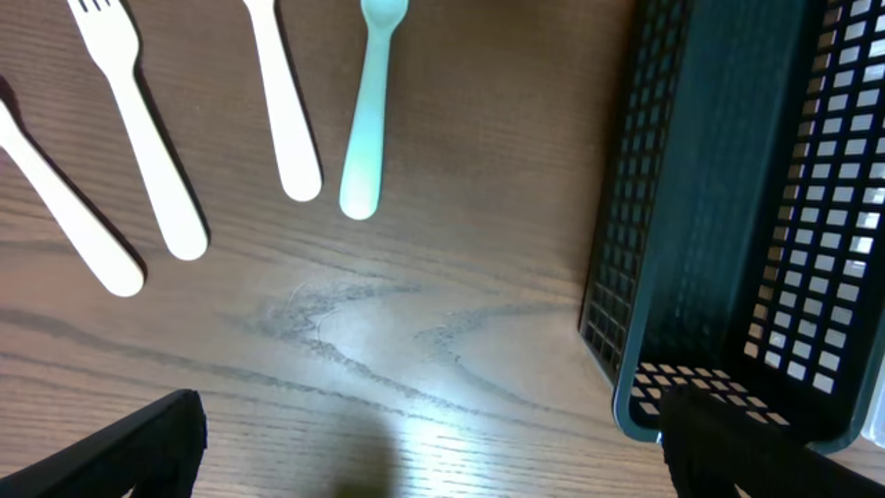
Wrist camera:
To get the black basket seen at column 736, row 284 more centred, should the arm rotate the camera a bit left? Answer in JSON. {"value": "no"}
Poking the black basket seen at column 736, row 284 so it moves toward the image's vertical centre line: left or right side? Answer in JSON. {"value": "right"}
